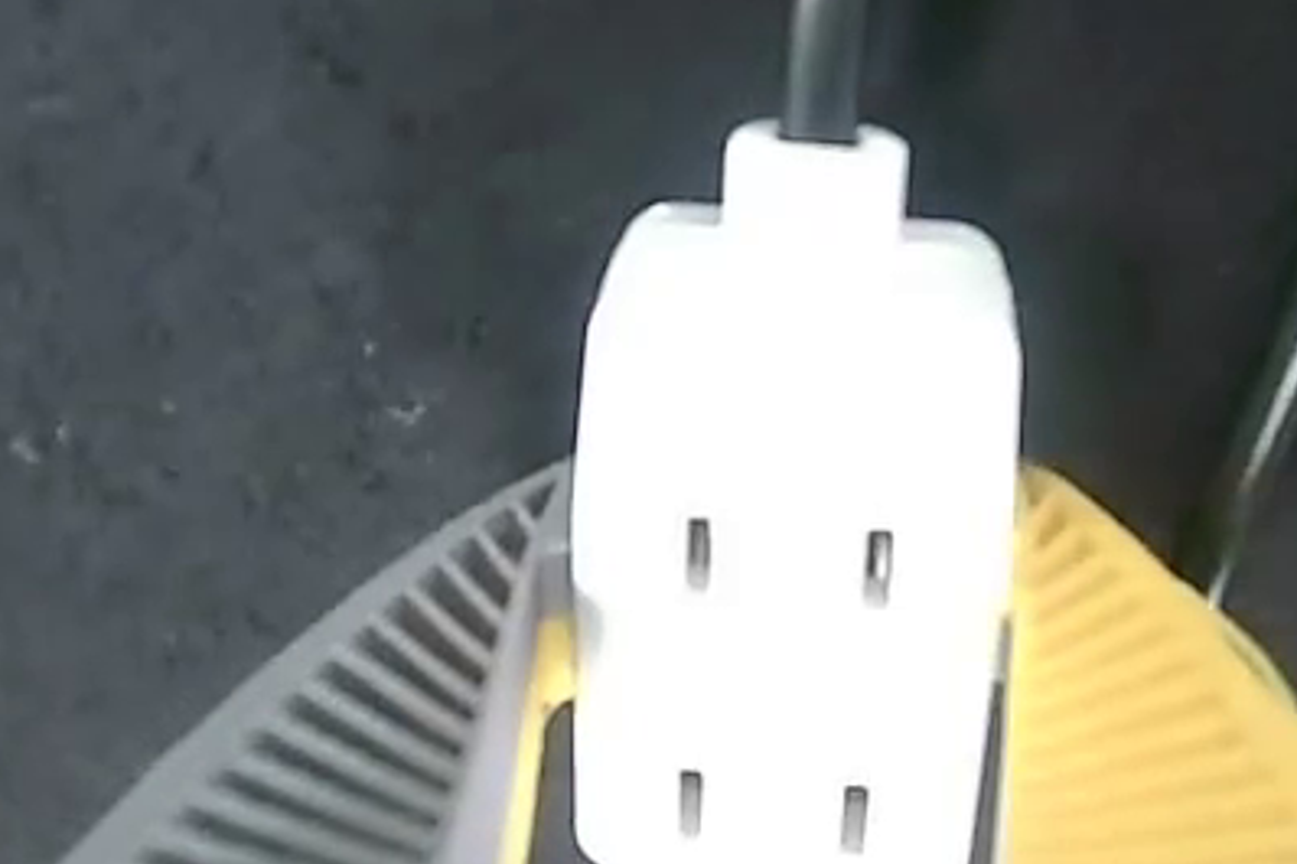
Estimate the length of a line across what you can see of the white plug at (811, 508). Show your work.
Actual span ≈ 2.9 cm
Edge pixels: (575, 486), (1010, 528)
Span in pixels = sqrt((1010 - 575)^2 + (528 - 486)^2) = 437 px
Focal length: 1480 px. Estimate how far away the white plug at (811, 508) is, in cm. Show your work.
Depth = focal length * actual span / span in pixels = 1480 * 2.9 / 437 = 9.8 cm
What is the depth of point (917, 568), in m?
0.098
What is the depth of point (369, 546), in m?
0.123
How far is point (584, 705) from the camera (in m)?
0.105
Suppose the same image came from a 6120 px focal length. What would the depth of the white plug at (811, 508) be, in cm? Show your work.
Depth = focal length * actual span / span in pixels = 6120 * 2.9 / 437 = 40.6 cm
